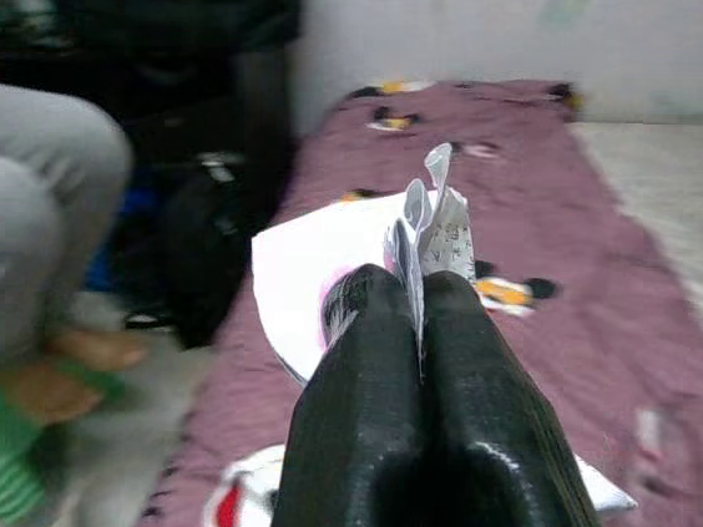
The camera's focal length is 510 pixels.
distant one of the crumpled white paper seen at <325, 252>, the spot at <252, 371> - The spot at <252, 371>.
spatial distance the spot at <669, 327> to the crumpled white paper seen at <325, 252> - 24.2 in.
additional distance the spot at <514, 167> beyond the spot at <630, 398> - 19.0 in.
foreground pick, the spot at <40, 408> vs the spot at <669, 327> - The spot at <669, 327>.
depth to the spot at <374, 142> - 43.3 in.
